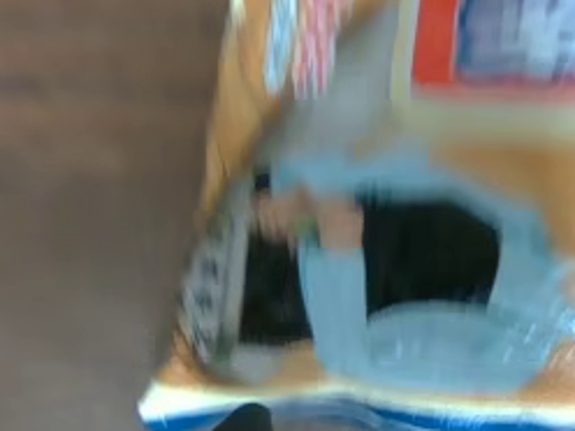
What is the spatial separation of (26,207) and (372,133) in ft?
0.27

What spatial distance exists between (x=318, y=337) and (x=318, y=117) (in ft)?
0.12

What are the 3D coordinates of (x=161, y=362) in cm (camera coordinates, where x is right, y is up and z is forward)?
(-2.5, -3.1, 16.7)

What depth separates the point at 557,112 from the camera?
0.12 meters

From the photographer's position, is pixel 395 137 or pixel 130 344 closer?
pixel 395 137

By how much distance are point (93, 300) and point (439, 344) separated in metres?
0.08

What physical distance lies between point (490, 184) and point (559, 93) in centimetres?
1.9

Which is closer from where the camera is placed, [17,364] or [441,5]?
[441,5]

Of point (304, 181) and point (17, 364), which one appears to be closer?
point (304, 181)

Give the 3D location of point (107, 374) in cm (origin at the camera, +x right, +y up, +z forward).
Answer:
(-3.6, -3.3, 16.8)

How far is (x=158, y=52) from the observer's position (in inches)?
6.77

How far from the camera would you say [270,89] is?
13.4cm

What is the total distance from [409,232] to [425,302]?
0.01 meters

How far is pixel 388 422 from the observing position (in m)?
0.14

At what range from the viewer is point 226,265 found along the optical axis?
0.14 m

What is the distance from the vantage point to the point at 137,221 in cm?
17.0

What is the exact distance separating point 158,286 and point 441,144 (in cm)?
7.4

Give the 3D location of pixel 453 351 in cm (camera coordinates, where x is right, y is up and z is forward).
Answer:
(2.9, -2.4, 12.9)

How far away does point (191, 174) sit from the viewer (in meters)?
0.17

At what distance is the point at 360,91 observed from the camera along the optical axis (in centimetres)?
12.7

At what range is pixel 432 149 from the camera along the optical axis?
0.406 feet
